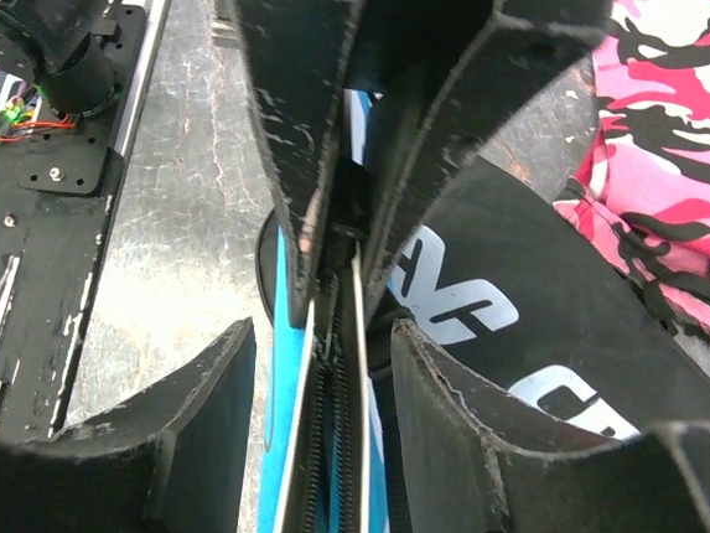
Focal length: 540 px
How far away does the point at (x=445, y=217) sit from the point where this was shot (mm)? -> approx. 421 millimeters
How far from the camera would you say the point at (x=361, y=400) is (mm)? -> approx. 151 millimeters
What is the direct line distance between the point at (x=269, y=94) and the point at (x=445, y=217) (mm)? -> approx. 325 millimeters
Estimate depth: the point at (x=330, y=227). Use mm. -> approx. 149 millimeters
What's the distance between the point at (x=330, y=227) and the point at (x=181, y=51) (mm)? -> approx. 420 millimeters
Find the distance between the point at (x=181, y=51) and the camera. Use mm. -> approx. 490 millimeters
Work out how far the point at (x=172, y=516) is from the point at (x=361, y=400). Use mm. -> approx. 89 millimeters
What distance separates the point at (x=516, y=134) from the camera (mm)? -> approx. 470 millimeters
